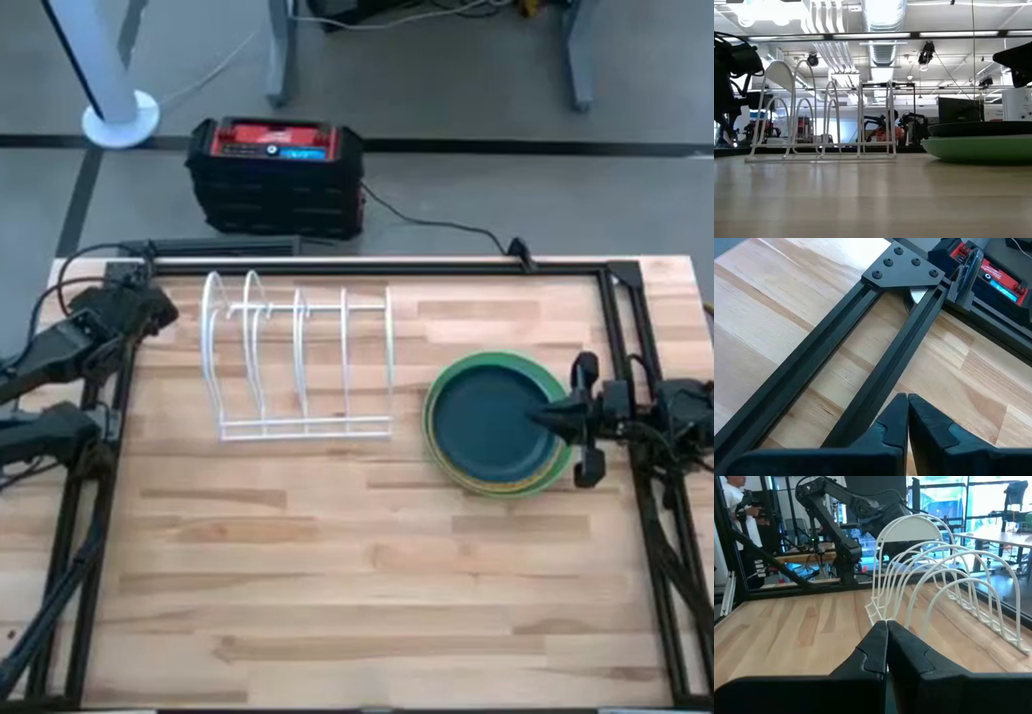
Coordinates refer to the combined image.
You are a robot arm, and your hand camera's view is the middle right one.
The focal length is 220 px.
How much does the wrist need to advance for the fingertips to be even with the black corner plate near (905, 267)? 0.129 m
